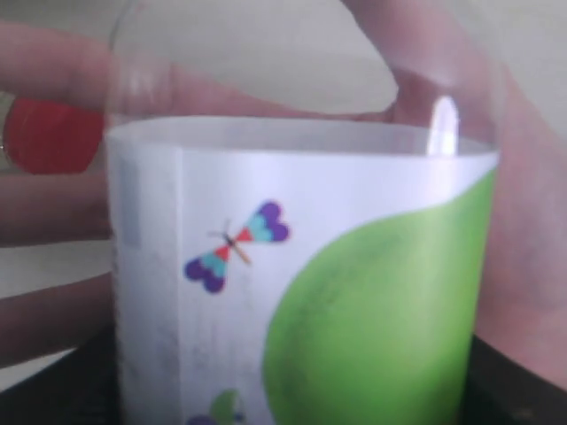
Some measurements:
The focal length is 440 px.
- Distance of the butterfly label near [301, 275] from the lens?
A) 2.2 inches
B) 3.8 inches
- A
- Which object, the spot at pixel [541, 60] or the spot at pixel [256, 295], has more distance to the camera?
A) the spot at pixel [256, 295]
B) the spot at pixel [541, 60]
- B
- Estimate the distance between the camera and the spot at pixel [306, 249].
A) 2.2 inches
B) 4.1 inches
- A
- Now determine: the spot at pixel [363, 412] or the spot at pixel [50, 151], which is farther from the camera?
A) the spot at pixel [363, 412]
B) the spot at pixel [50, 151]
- B
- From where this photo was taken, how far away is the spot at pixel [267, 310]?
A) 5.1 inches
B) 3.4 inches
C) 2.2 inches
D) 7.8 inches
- C
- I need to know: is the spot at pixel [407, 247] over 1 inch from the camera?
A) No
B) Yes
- B
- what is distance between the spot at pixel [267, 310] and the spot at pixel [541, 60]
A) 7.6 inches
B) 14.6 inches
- A
